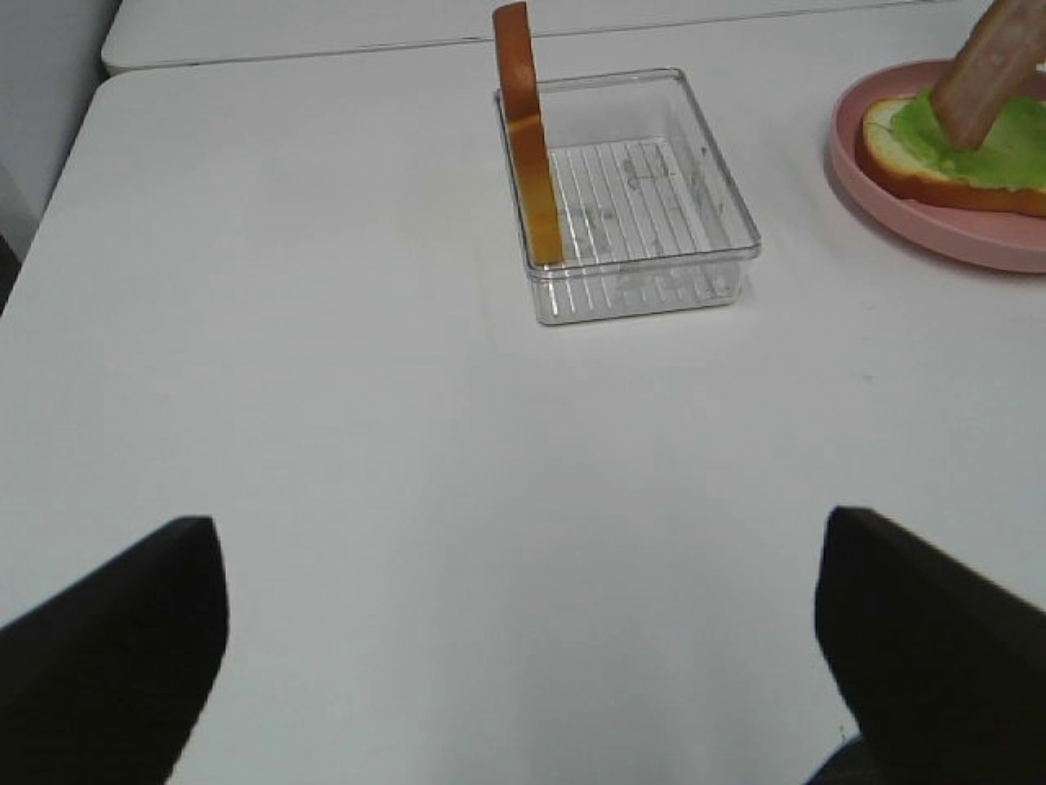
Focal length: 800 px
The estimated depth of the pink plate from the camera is 18.9 in.
